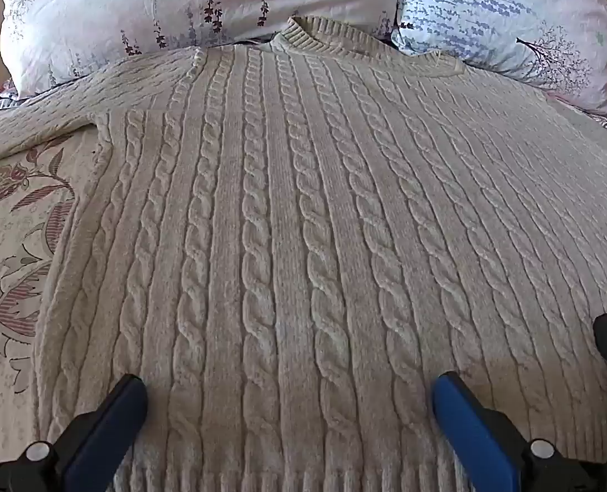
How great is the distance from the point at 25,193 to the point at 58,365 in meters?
0.16

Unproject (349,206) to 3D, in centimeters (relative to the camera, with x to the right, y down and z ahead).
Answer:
(2.2, -1.9, 16.2)

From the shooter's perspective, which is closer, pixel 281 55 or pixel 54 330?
pixel 54 330

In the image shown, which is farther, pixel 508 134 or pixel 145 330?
pixel 508 134

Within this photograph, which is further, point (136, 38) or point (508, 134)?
point (136, 38)

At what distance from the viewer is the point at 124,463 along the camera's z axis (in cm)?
8.3

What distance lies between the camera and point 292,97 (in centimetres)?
24.6

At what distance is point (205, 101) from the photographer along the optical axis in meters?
0.24

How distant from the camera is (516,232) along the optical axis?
15.7cm

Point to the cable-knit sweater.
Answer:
(288, 234)

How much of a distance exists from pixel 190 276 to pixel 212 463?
73 mm

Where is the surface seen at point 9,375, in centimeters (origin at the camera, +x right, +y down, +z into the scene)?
(-12.9, 5.3, 10.1)

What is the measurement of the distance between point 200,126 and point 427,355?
192mm

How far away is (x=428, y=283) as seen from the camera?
13.4 centimetres

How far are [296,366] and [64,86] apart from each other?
17.50 inches

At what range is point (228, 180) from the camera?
0.569ft

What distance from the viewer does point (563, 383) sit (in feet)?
0.34

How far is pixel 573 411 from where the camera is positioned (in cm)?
9.4
